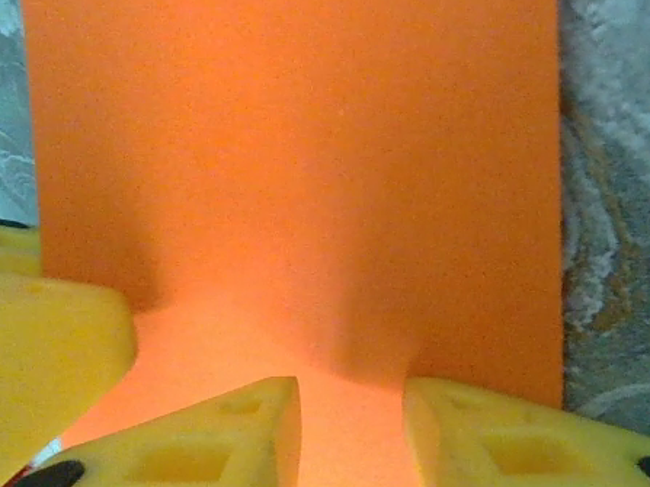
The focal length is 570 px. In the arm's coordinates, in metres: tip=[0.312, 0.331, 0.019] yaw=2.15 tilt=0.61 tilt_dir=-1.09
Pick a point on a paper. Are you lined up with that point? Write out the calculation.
Paper: pixel (284, 54)
Going straight down, the gripper lands at: (365, 398)
Gap right in the picture ≈ -0.013 m
Gap up in the picture ≈ 0.055 m
Picture right, in the arm's axes = (cos(yaw), sin(yaw)) = (cos(2.15), sin(2.15)) = (-0.547, 0.837)
Picture up, in the arm's axes = (-sin(yaw), cos(yaw)) = (-0.837, -0.547)
Move = gap right × picture right + gap up × picture up = -0.013 × (-0.547, 0.837) + 0.055 × (-0.837, -0.547) = (-0.039, -0.041) m
Goal = tip + move = (0.312, 0.331) + (-0.039, -0.041) = (0.273, 0.290) m
Length of the move = √((-0.039)² + (-0.041)²) = 0.057 m
Lined up (within 0.02 m)? 0.057 ≥ 0.02, so no
